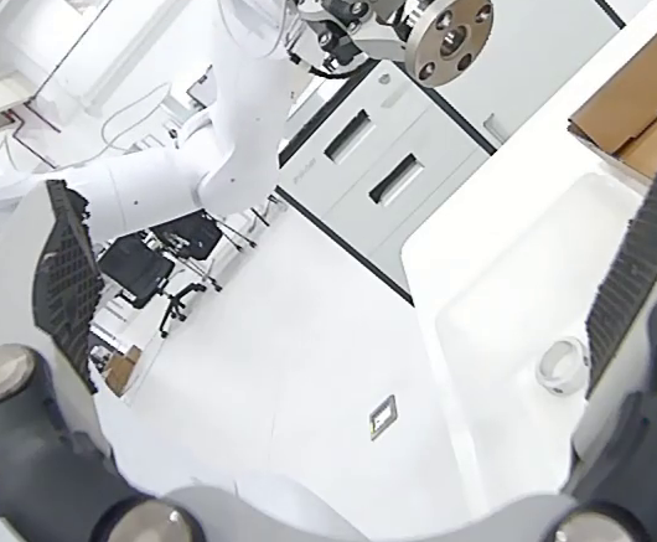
From the lens, the surface at (409, 262) is about 90.9 centimeters away.
The surface at (485, 155) and the surface at (172, 1) are 528.1 centimeters apart.
In the real scene, the surface at (466, 107) and the surface at (65, 213) are separated by 111.7 centimeters, point to point.
In this image, the depth of the surface at (466, 107) is roughly 113.6 centimeters.
The camera sees the surface at (172, 1) at a depth of 552.1 centimeters.
Looking at the surface at (65, 213) and the surface at (194, 15), the one further back is the surface at (194, 15).
